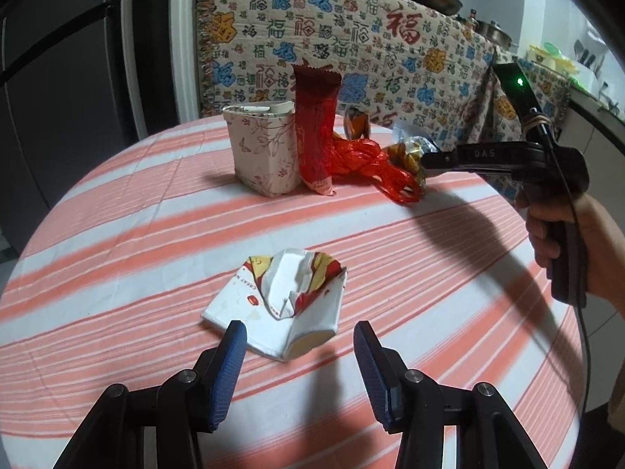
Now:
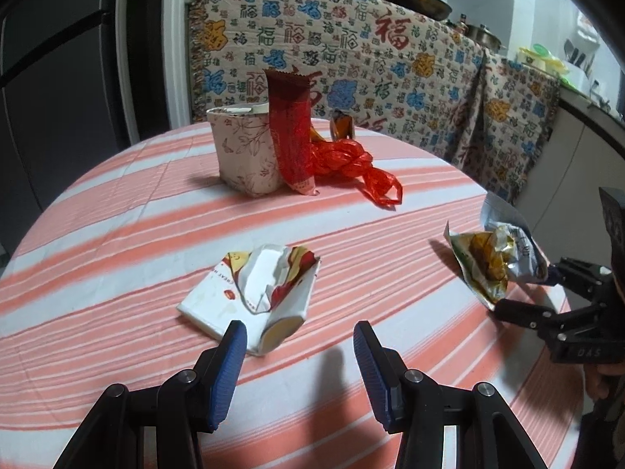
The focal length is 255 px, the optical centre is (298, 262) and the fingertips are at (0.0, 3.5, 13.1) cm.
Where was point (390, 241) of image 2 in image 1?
[408, 244]
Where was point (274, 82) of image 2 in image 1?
[303, 78]
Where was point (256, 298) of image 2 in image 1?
[279, 304]
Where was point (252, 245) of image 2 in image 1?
[272, 248]
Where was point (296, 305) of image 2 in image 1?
[326, 318]
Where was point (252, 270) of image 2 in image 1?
[275, 275]
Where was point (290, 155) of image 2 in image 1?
[312, 153]
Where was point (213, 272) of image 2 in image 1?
[235, 277]
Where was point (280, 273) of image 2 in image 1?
[303, 278]
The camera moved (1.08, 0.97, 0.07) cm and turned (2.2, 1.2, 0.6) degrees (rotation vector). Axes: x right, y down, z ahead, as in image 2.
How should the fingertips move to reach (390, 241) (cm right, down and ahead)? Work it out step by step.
In image 1: (408, 244)
Lens distortion: small
With the camera's turn undone = (408, 244) rotated by (-2.2, -1.2, -0.6) degrees = (401, 253)
Parallax in y = 253 - 241 = 12 px
Pixels from centre = 253 - 262 = -9 px
Depth = (focal length · move down - pixels from centre · move ahead) / parallax = (255 · 0.97 - (-9) · 0.07) / 12 = (247.35 - (-0.63)) / 12 = 247.98 / 12 = 20.7 cm
Right of the camera ≈ 7.8 cm
Down from the camera ≈ -1.8 cm
From the fingertips = (right, down, depth) - fingertips = (7.8, -1.8, 20.7) - (0.0, 3.5, 13.1) = (7.8, -5.3, 7.6) cm
Would the fingertips close on that exact spot? no
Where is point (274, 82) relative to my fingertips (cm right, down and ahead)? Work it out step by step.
In image 1: (303, 78)
Lens distortion: too large to triangulate
Depth by eye ≈ 15.2 cm
Right of the camera ≈ -1.8 cm
Down from the camera ≈ -13.1 cm
From the fingertips = (right, down, depth) - fingertips = (-1.8, -13.1, 15.2) - (0.0, 3.5, 13.1) = (-1.8, -16.6, 2.1) cm
Would the fingertips close on that exact spot? no
